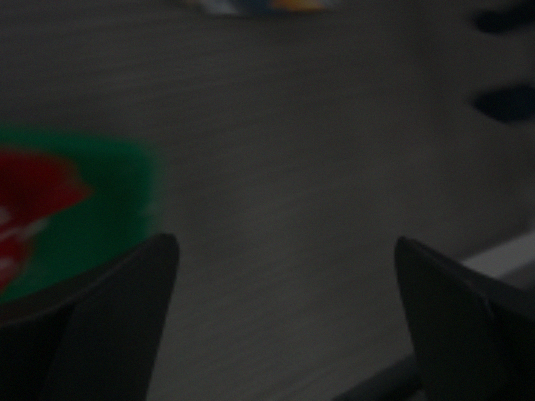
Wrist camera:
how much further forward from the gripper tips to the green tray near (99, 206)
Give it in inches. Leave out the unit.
4.0

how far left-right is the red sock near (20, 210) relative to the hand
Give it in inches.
left: 6.8

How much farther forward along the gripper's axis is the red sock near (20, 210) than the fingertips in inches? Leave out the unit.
2.7

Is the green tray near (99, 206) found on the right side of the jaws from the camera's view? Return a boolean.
False

